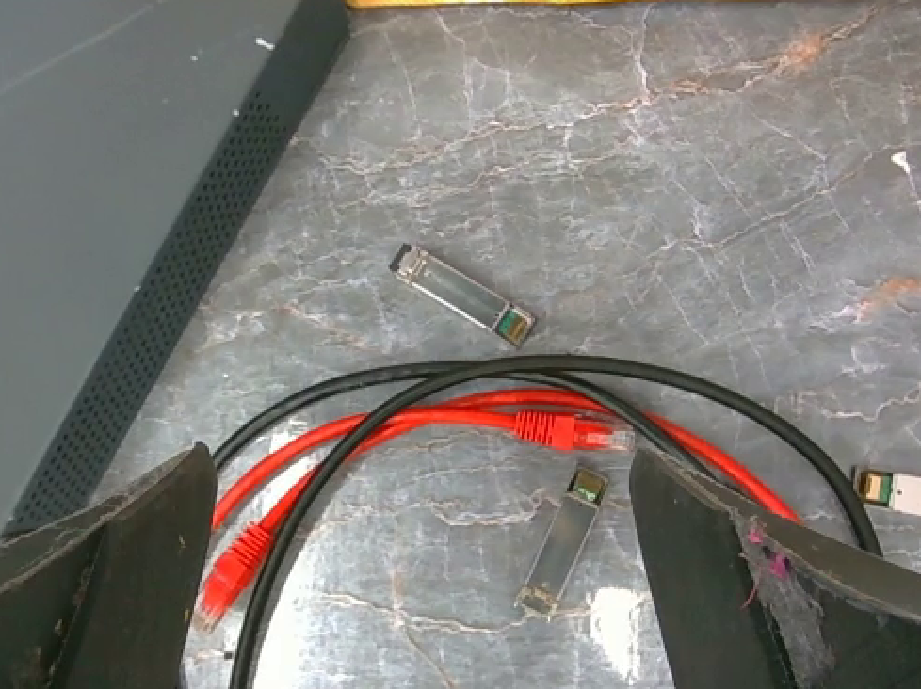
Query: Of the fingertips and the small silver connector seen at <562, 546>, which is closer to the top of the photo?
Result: the fingertips
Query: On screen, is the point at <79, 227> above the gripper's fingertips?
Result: yes
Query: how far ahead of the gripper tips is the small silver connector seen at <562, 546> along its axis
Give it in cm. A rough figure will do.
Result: 4 centimetres
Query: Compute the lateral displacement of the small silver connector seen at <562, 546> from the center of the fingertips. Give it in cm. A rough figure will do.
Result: right: 5 centimetres
